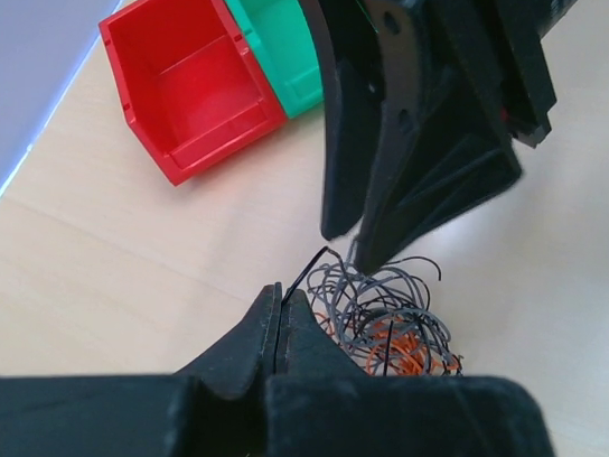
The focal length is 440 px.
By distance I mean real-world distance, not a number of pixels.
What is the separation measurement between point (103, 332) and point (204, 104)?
0.795 ft

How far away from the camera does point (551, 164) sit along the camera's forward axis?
0.333 metres

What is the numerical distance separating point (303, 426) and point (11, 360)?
47.8 cm

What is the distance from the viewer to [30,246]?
45.2cm

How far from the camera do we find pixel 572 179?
12.76 inches

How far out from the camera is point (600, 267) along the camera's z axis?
11.67 inches

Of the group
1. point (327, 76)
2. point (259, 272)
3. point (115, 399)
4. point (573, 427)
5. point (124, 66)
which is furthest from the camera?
point (124, 66)

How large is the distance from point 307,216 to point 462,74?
0.242 metres

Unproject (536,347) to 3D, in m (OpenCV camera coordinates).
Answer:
(0.155, 0.080, 0.288)

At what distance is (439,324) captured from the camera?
301mm

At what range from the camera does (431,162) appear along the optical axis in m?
0.173

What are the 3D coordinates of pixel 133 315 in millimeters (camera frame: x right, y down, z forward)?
(-152, 77, 385)

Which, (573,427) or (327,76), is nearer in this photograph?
(327,76)

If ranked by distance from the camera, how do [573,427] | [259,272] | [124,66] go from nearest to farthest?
[573,427] → [259,272] → [124,66]

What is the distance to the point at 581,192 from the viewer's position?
1.046 ft

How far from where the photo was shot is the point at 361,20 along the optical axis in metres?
0.165

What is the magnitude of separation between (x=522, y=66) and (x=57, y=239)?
17.55 inches

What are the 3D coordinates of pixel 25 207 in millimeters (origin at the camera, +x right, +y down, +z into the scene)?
(-307, -23, 476)

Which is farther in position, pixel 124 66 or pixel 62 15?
pixel 62 15

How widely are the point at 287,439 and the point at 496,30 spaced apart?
14.6 cm

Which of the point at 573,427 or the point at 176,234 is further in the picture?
the point at 176,234

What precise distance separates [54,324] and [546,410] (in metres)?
0.414

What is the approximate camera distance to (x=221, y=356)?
0.086 m
